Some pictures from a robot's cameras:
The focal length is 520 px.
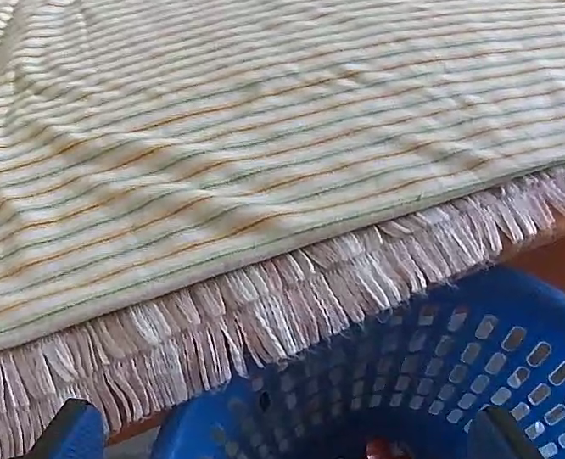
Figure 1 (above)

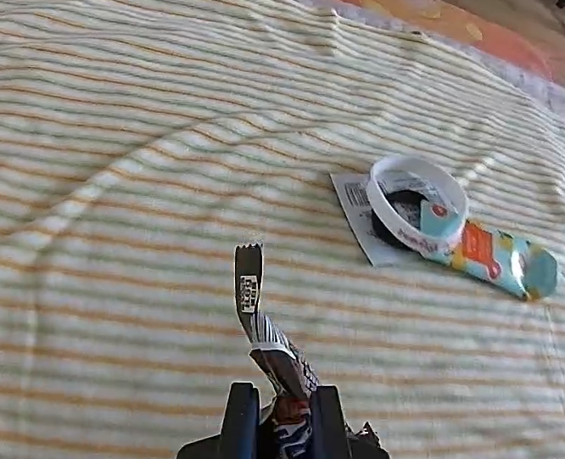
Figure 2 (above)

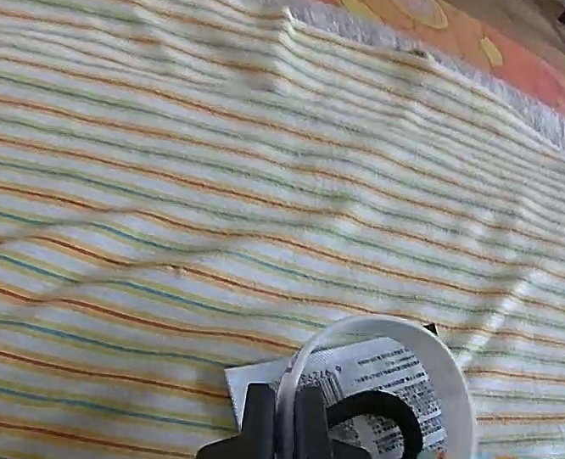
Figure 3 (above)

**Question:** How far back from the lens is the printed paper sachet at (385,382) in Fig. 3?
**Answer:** 155 mm.

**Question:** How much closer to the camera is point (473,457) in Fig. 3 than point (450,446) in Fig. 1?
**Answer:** 256 mm.

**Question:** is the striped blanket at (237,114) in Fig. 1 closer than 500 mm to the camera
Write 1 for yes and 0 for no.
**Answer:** 1

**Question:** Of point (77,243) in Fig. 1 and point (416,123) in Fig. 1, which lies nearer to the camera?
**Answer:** Point (77,243) in Fig. 1.

